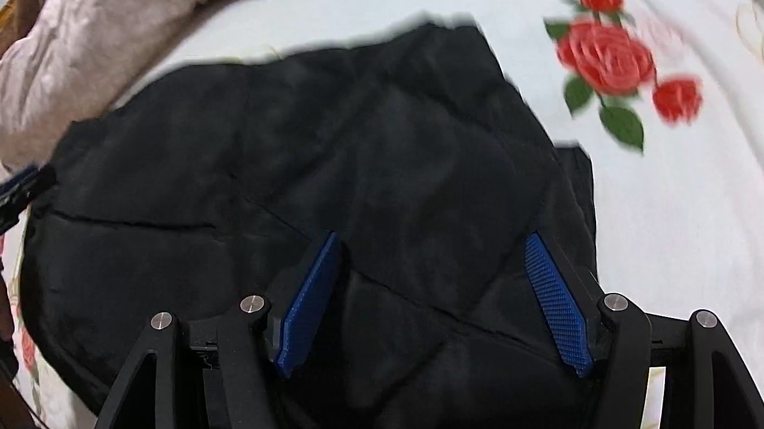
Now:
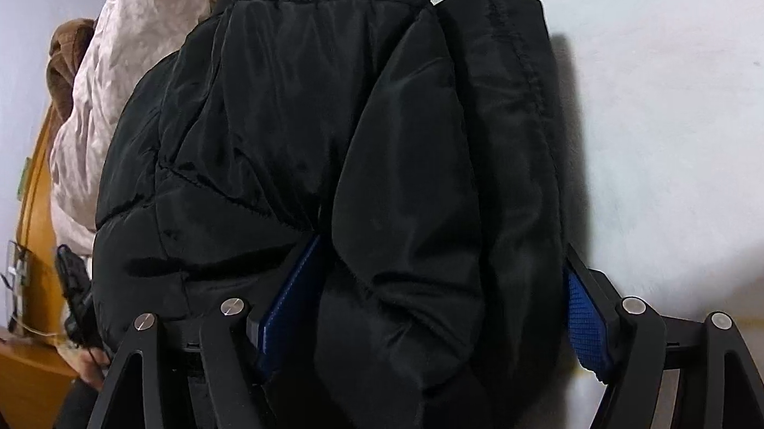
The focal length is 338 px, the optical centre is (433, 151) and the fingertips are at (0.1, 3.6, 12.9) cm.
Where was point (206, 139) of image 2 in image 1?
[322, 194]
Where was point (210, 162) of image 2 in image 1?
[323, 216]
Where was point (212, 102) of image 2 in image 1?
[337, 164]
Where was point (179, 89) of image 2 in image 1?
[287, 128]
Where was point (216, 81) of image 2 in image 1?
[345, 145]
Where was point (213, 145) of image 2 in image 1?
[328, 202]
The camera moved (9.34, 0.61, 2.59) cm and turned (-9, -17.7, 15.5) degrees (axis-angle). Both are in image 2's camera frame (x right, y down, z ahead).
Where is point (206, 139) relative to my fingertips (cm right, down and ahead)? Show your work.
Match in image 1: (322, 194)
Lens distortion: too large to triangulate
Estimated depth ≈ 11.1 cm
Right of the camera ≈ -8.9 cm
Down from the camera ≈ -0.5 cm
From the fingertips = (right, down, depth) - fingertips = (-8.9, -0.5, 11.1) - (0.1, 3.6, 12.9) = (-9.0, -4.1, -1.8) cm
Between the fingers? no
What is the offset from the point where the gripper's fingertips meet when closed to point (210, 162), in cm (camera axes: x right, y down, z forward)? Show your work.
Match in image 1: (323, 216)
Lens distortion: too large to triangulate
Estimated depth ≈ 11.1 cm
Right of the camera ≈ -8.7 cm
Down from the camera ≈ 0.4 cm
From the fingertips = (right, down, depth) - fingertips = (-8.7, 0.4, 11.1) - (0.1, 3.6, 12.9) = (-8.8, -3.2, -1.8) cm
Between the fingers? no
